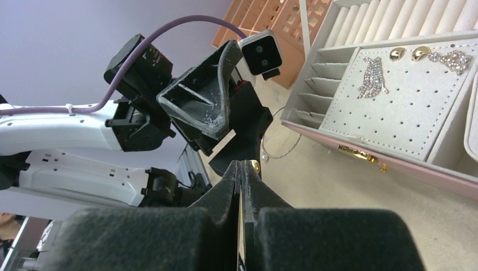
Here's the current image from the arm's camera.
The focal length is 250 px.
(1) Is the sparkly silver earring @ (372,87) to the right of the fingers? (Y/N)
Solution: Y
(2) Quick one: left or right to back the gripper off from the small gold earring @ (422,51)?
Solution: left
